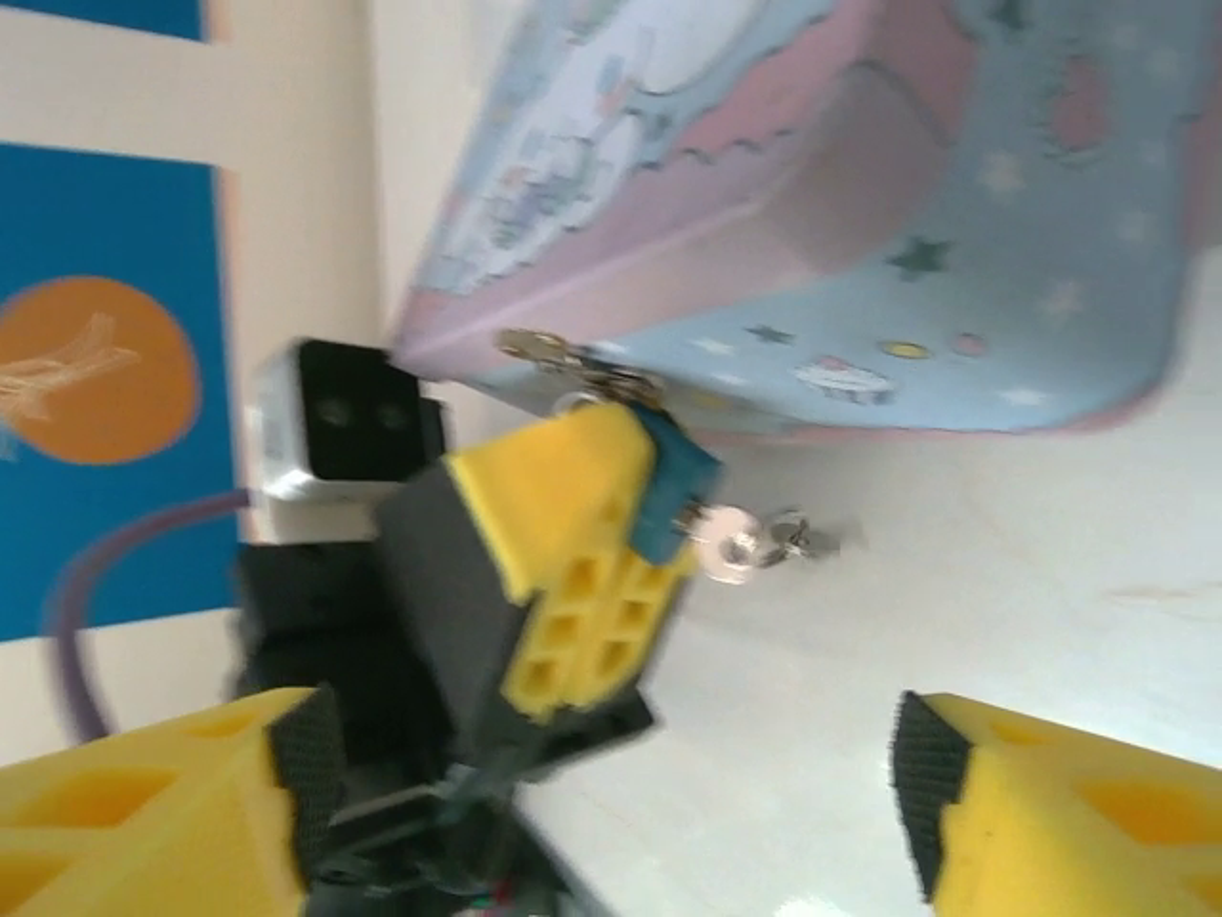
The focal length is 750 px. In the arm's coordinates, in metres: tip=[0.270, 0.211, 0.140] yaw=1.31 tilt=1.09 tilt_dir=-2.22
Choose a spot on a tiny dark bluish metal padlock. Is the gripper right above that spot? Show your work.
Tiny dark bluish metal padlock: pixel (673, 488)
Where the gripper would land: (1148, 585)
Error right in the image ≈ -0.042 m
Error up in the image ≈ 0.021 m
Image right, in the arm's axes = (cos(yaw), sin(yaw)) = (cos(1.31), sin(1.31)) = (0.258, 0.966)
Image up, in the arm's axes = (-sin(yaw), cos(yaw)) = (-0.966, 0.258)
Move = error right × image right + error up × image up = -0.042 × (0.258, 0.966) + 0.021 × (-0.966, 0.258) = (-0.031, -0.035) m
New position = tip + move = (0.270, 0.211) + (-0.031, -0.035) = (0.239, 0.176) m
Distance to move = √((-0.031)² + (-0.035)²) = 0.047 m
Lined up (within 0.02 m)? 0.047 ≥ 0.02, so no
